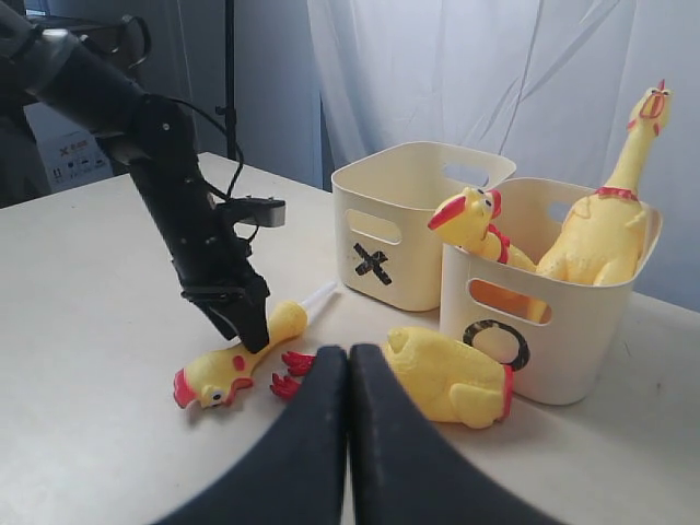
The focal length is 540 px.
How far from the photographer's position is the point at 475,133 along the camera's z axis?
95.8cm

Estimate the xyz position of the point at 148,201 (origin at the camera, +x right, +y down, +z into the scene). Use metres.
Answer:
(-0.166, -0.031, 0.450)

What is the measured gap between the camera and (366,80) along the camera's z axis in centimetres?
110.0

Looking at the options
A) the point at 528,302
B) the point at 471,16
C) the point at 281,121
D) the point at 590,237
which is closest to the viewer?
the point at 528,302

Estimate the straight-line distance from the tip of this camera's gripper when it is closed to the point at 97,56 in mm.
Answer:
373

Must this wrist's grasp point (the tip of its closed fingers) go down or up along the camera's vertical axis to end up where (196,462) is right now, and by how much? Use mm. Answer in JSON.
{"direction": "down", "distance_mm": 156}

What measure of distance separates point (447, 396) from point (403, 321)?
16.7 centimetres

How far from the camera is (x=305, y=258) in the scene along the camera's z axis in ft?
2.571

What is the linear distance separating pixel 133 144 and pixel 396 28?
0.714 meters

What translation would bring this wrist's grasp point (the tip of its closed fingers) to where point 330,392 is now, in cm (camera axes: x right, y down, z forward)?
(-0.5, -0.7, -2.7)

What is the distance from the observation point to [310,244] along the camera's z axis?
0.822 metres

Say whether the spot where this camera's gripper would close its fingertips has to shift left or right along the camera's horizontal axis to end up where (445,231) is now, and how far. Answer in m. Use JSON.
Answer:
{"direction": "right", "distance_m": 0.075}

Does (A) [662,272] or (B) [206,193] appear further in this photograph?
(A) [662,272]

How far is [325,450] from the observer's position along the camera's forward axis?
0.076 m

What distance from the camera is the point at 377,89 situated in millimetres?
1085

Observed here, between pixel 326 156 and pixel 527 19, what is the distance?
0.672m

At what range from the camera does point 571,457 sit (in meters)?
0.474

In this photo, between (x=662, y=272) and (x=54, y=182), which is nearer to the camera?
(x=662, y=272)

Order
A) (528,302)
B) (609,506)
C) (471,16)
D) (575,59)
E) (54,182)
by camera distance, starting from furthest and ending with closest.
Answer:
(54,182), (471,16), (575,59), (528,302), (609,506)

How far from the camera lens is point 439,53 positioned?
95.6cm

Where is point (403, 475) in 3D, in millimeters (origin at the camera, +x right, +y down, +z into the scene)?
(7, 30, 69)

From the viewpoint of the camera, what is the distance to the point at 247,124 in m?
1.574

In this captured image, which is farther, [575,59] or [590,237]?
[575,59]

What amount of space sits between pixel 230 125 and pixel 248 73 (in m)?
0.316

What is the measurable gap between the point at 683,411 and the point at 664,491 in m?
0.111

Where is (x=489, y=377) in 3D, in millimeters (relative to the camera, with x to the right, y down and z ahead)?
(129, 127, 494)

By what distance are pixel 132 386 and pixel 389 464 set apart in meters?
0.533
